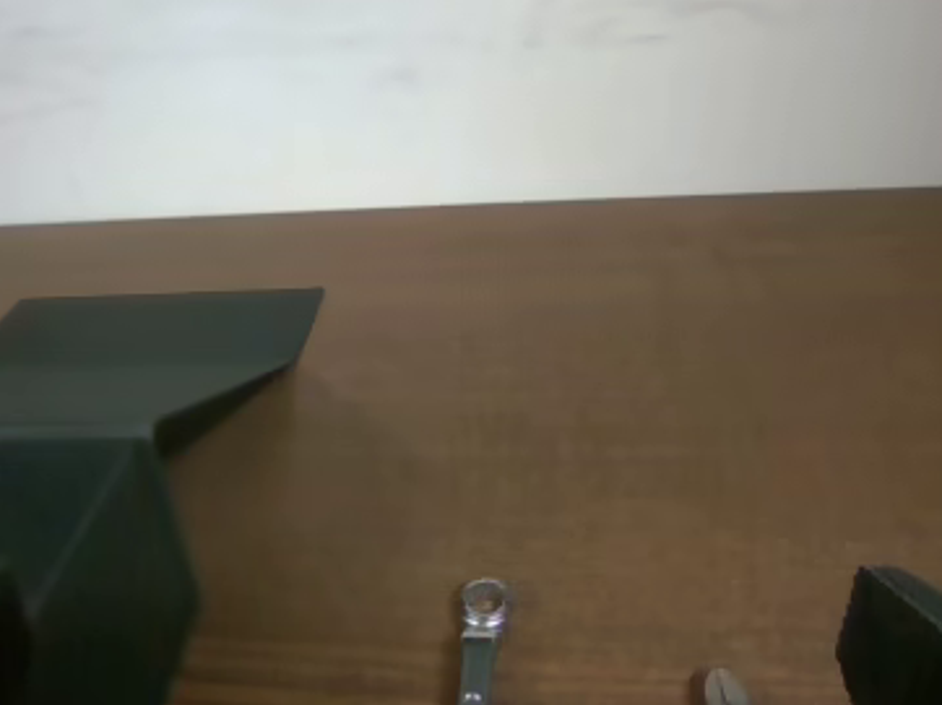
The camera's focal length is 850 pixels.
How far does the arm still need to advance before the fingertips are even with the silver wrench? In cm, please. ~18.1 cm
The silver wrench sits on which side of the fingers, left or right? right
